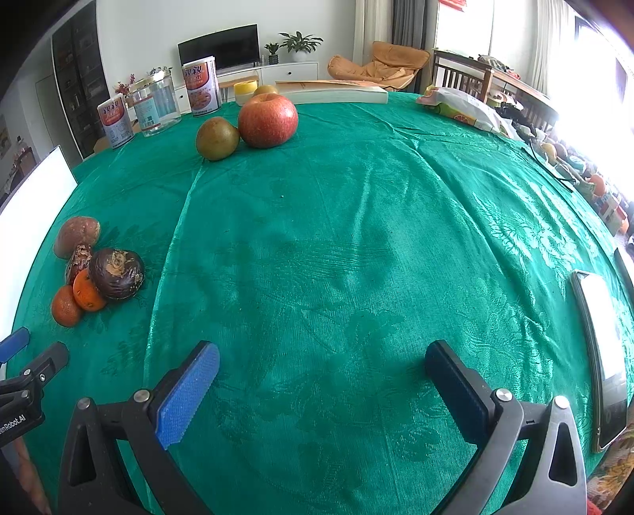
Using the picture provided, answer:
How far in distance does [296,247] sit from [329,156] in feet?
0.41

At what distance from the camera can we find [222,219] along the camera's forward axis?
6.69 inches

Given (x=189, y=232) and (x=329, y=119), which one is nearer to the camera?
(x=189, y=232)

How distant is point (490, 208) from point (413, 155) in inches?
3.99

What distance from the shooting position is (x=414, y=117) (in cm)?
32.1

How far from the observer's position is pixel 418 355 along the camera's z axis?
110 millimetres

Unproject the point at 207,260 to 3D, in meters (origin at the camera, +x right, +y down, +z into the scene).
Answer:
(-0.075, -0.008, 0.147)

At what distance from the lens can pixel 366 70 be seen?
153.4 centimetres

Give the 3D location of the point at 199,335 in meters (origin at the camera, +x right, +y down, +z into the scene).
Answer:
(-0.066, 0.034, 0.116)

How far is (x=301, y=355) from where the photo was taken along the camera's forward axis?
112 mm

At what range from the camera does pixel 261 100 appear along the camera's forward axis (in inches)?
8.26

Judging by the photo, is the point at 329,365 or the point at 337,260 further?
the point at 337,260

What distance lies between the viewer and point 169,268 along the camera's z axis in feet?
0.47

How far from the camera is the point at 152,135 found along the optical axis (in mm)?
333

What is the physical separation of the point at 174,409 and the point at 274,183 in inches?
7.14

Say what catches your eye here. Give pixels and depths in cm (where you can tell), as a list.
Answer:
- phone (602, 357)
- red apple (268, 120): 20.7 cm
- snack bag (460, 107): 31.0 cm
- green-brown fruit (217, 138): 20.3 cm
- book (337, 95): 34.9 cm

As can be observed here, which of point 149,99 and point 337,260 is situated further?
point 149,99

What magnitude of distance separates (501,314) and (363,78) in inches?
73.65
